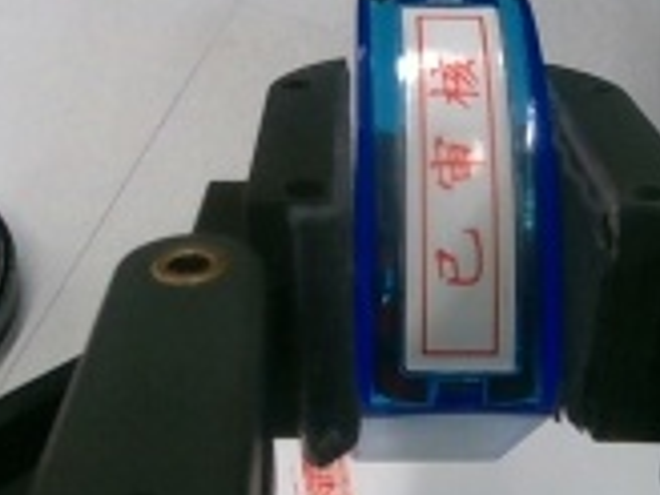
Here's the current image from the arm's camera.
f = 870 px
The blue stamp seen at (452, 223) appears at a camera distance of 9.7 cm.
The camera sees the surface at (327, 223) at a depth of 8.5 cm.
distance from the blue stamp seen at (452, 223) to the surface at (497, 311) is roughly 1.1 cm
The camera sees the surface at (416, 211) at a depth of 9.8 cm.
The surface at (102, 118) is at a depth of 28.0 cm.
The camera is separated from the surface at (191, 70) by 29.8 cm.
